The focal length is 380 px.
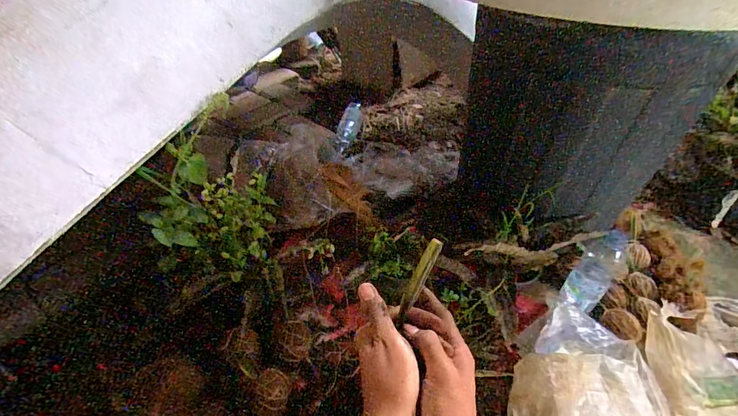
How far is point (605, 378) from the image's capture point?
622 millimetres

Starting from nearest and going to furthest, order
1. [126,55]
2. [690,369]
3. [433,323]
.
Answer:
[433,323] → [126,55] → [690,369]

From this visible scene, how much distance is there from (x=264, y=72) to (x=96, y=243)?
110.8 centimetres

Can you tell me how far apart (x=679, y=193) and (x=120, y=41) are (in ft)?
4.333

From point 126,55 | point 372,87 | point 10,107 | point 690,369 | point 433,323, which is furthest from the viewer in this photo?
point 372,87

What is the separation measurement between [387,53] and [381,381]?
52.83 inches

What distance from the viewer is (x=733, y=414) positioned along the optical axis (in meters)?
0.650

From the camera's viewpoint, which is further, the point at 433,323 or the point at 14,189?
the point at 14,189

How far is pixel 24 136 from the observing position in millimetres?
504

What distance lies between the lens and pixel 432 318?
33.3 centimetres

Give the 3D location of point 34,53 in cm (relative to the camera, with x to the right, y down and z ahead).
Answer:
(-44.5, -20.6, 50.0)

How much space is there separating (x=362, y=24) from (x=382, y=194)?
78.2 cm

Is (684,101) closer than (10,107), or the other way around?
(10,107)

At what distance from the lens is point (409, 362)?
303 mm

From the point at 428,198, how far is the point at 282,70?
898 mm

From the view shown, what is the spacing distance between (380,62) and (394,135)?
37.3 centimetres

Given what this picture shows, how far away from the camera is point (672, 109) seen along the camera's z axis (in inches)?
24.16

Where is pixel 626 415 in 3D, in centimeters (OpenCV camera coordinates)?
(41.0, 33.0, 59.9)

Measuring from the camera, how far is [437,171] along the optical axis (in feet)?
3.570

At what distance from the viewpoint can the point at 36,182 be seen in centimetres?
51.9

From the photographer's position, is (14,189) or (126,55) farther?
(126,55)

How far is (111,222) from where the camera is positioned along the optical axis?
576 mm

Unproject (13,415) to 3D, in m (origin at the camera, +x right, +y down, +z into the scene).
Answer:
(-0.483, 0.281, 0.511)
